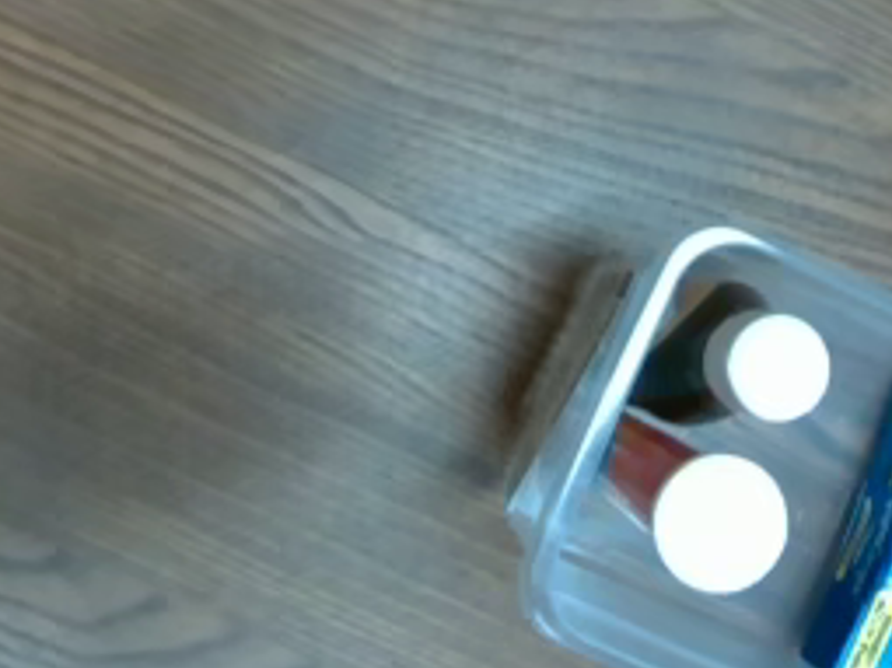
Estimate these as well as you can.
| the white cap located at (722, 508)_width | 1.3 inches |
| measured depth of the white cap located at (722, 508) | 11.1 inches |
